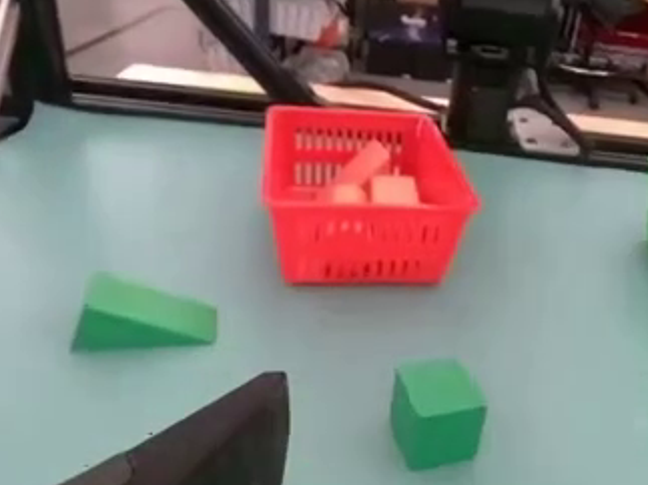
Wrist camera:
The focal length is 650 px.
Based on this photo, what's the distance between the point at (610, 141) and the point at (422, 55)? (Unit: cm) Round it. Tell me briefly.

Roughly 296 cm in a straight line.

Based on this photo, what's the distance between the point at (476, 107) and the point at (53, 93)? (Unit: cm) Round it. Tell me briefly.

Roughly 34 cm in a straight line.

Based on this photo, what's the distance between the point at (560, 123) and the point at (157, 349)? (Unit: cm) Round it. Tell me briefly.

Roughly 39 cm in a straight line.

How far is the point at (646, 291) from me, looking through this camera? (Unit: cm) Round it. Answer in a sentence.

The point at (646, 291) sits about 37 cm away.

